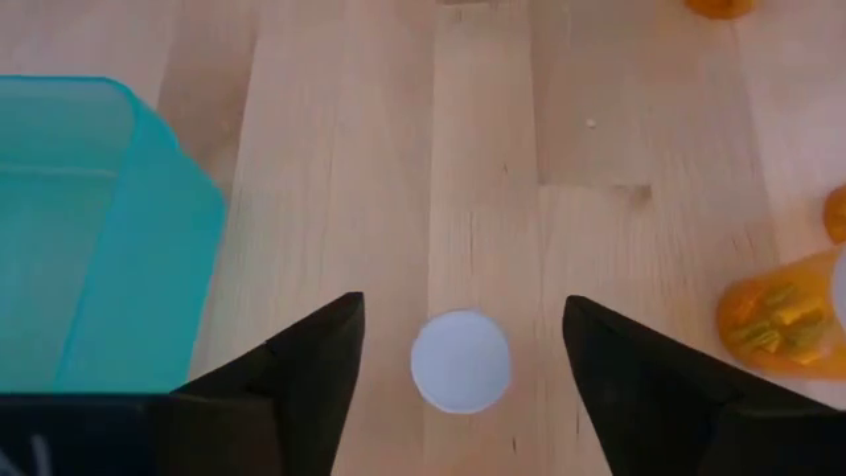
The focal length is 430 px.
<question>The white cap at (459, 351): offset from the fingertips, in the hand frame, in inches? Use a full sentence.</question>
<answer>For the jaws to reach the white cap at (459, 351), they need to travel 0.1 inches to the left, 0.4 inches down and 0.0 inches back.</answer>
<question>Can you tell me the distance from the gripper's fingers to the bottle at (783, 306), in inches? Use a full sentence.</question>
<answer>Measured at the fingertips, my distance to the bottle at (783, 306) is 4.7 inches.</answer>
